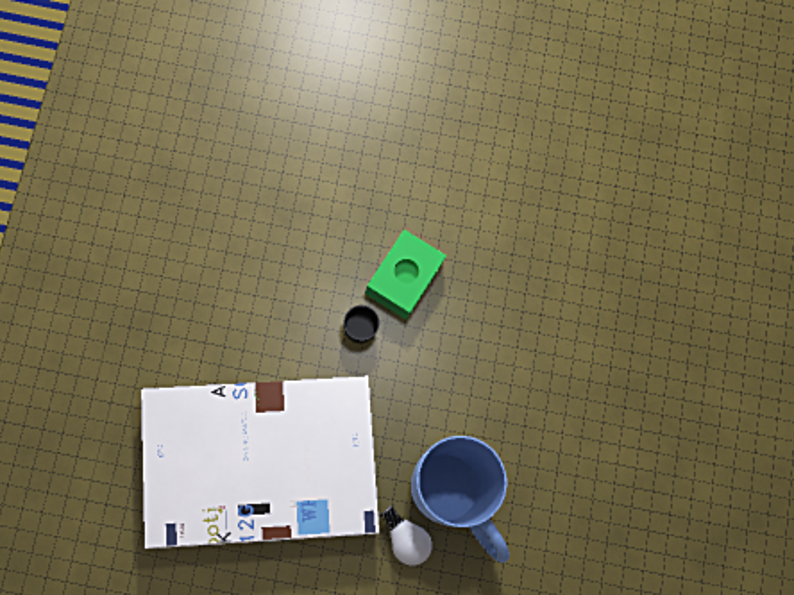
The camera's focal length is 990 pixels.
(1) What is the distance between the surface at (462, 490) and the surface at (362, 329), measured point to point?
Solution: 17.4 cm
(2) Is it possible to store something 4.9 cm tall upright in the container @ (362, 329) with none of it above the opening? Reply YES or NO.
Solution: NO
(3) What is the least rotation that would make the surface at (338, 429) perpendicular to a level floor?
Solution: 90 degrees
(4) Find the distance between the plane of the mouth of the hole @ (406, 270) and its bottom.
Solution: 1.1 cm
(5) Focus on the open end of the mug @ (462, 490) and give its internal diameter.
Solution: 7.1 cm
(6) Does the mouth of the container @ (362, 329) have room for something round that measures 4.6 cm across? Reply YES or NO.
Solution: NO
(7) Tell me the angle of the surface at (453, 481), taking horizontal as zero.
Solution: 0 degrees
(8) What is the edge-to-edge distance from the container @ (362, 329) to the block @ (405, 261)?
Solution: 1.5 cm
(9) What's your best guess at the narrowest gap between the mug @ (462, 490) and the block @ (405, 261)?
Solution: 12.5 cm
